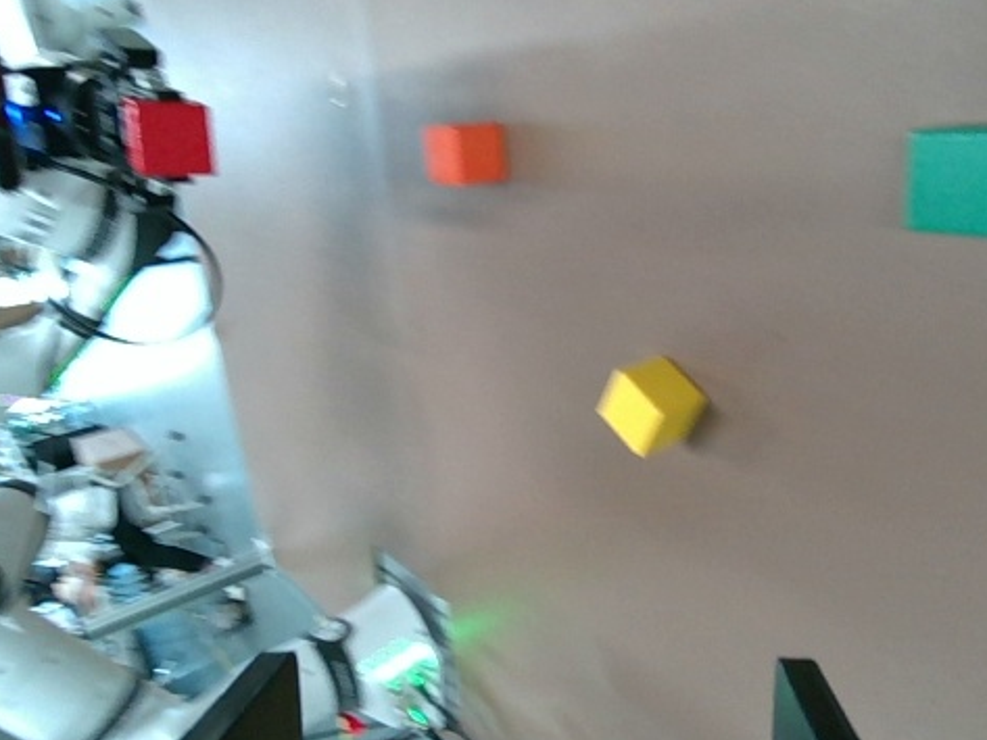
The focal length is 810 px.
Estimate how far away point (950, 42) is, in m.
0.414
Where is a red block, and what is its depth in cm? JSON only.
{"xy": [165, 134], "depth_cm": 58.3}
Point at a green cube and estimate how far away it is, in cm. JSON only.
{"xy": [981, 180], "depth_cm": 37.2}
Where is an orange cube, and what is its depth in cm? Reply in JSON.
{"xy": [466, 155], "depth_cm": 69.7}
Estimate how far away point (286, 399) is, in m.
1.324
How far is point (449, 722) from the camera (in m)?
1.171
